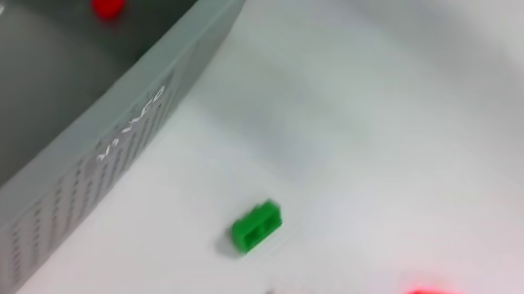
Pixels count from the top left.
How long do you think the green block is in millimetres? Answer: 35
Give me the width of the green block, please. Use millimetres. Answer: 18
quick check: the tabletop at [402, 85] or the green block closer to cam? Answer: green block
Checking: how far is the green block at [256, 224] from the tabletop in millimetres? Answer: 173
